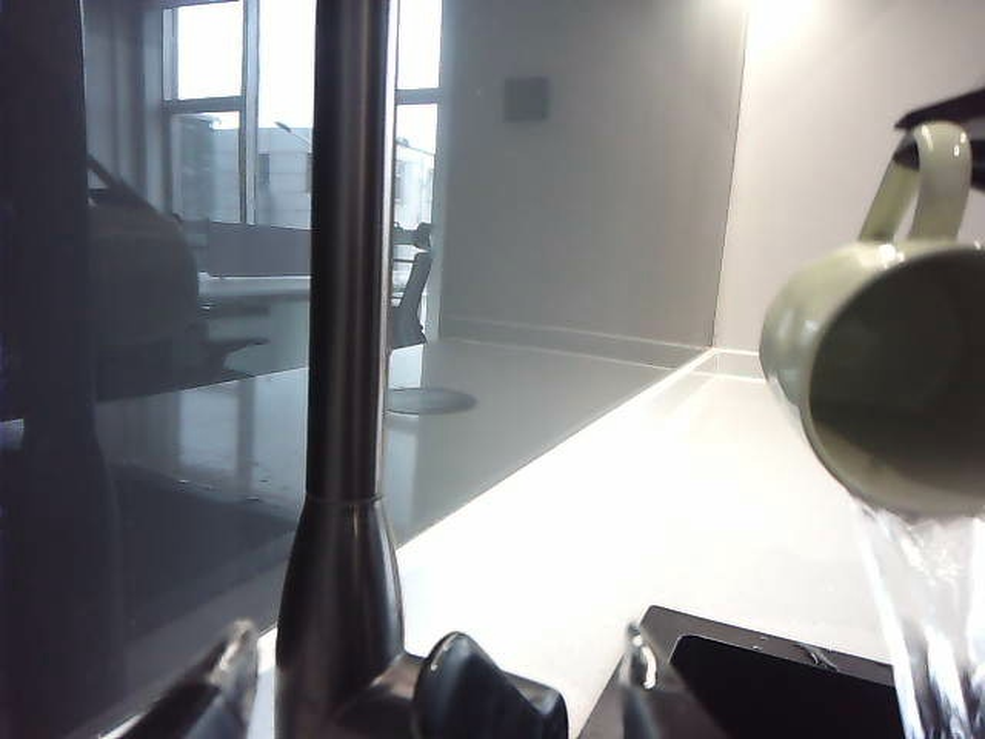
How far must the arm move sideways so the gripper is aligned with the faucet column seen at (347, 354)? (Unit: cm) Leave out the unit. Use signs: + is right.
-3.6
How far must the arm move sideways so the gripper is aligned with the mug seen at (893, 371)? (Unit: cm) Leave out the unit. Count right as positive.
16.5
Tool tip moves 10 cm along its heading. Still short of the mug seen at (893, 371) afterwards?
Yes
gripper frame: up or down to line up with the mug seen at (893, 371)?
down
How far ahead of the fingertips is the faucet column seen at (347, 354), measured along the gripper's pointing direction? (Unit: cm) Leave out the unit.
10.9
